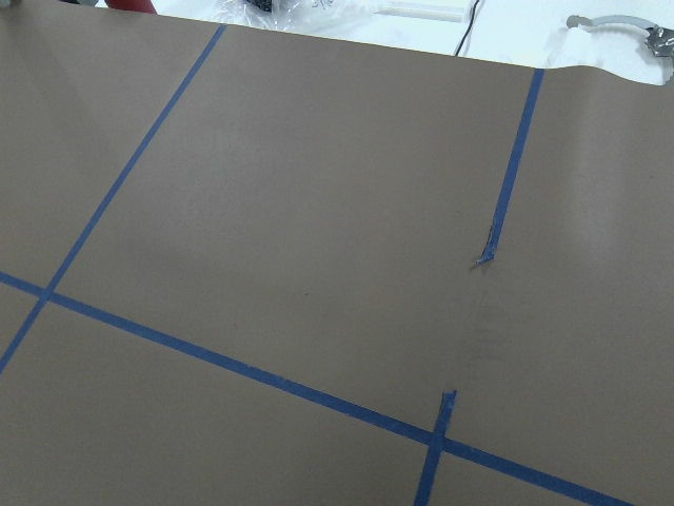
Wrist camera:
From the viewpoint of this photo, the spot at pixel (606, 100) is 49.3cm away.
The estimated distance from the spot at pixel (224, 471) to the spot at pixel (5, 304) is 29.8cm.
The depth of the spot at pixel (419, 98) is 53.4cm.
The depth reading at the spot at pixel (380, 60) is 57.0cm.
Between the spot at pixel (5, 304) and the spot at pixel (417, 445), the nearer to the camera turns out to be the spot at pixel (417, 445).
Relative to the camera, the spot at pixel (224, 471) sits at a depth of 39.2cm.
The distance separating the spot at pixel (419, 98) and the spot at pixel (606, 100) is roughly 18.7cm.
